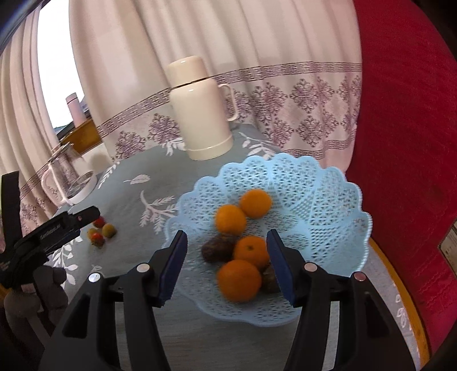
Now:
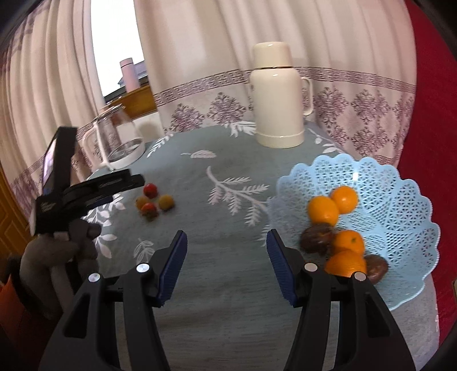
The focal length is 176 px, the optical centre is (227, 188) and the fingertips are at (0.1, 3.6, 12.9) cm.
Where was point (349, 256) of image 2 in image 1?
[234, 267]
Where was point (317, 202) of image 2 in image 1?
[219, 212]
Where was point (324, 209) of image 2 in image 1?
[226, 218]
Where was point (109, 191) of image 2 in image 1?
[54, 239]
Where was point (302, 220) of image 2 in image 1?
[211, 231]
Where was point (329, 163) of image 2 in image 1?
[237, 169]
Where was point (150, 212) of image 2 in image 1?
[97, 241]
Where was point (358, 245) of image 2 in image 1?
[256, 252]
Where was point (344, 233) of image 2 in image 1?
[242, 240]
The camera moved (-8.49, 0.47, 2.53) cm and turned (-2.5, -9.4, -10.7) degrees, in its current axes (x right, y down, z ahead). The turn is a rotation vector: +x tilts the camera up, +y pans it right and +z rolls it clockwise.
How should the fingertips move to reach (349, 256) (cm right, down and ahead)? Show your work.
Match in image 1: (234, 267)
Lens distortion: too large to triangulate
Depth ≈ 11.4 cm
Right of the camera ≈ 10.3 cm
Down from the camera ≈ 5.8 cm
From the fingertips = (right, down, depth) − fingertips = (10.3, 5.8, 11.4) − (0.1, 3.6, 12.9) = (10.2, 2.2, -1.5) cm
Would the fingertips close on that exact spot? no
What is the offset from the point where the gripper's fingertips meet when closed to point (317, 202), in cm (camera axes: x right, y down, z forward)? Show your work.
Match in image 1: (219, 212)
Lens distortion: too large to triangulate
Depth ≈ 18.9 cm
Right of the camera ≈ 10.7 cm
Down from the camera ≈ 1.7 cm
From the fingertips = (right, down, depth) − fingertips = (10.7, 1.7, 18.9) − (0.1, 3.6, 12.9) = (10.6, -1.9, 6.0) cm
Would the fingertips close on that exact spot? no
